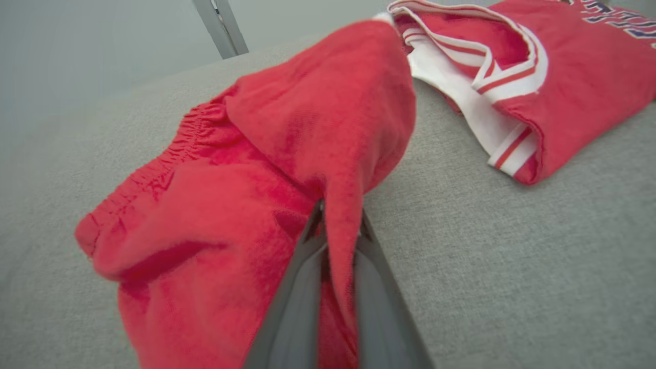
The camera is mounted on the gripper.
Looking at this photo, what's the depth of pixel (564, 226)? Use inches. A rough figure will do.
5 in

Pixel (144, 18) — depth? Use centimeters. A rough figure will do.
57 cm

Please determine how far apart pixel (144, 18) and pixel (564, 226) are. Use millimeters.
826 mm

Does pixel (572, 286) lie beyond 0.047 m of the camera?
Yes

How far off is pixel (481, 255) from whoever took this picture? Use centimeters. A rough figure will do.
12 cm

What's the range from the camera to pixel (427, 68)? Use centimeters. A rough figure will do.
20 cm

